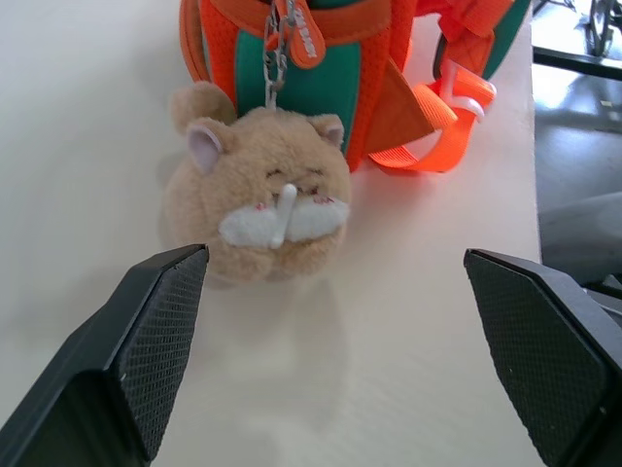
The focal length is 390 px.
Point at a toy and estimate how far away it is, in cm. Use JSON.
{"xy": [259, 190], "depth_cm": 15.1}
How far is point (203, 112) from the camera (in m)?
0.174
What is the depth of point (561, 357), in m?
0.067
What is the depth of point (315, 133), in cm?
16.3
